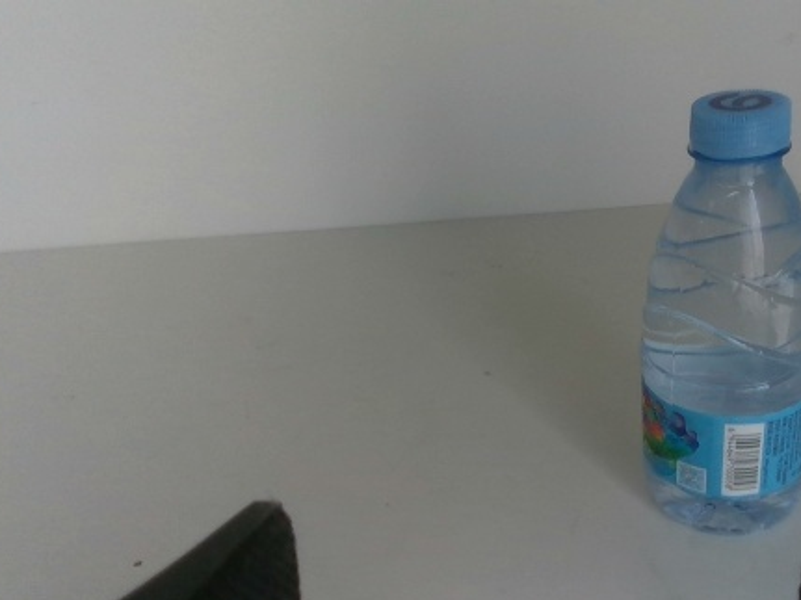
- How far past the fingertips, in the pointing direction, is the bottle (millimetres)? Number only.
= 178
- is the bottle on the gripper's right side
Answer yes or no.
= Yes.
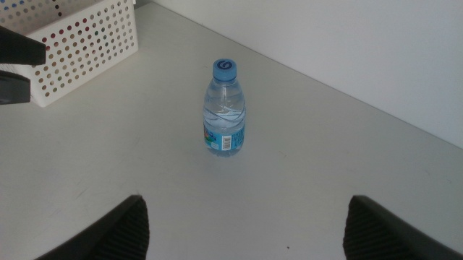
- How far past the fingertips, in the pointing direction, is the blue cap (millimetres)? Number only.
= 324
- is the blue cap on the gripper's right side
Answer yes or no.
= No.
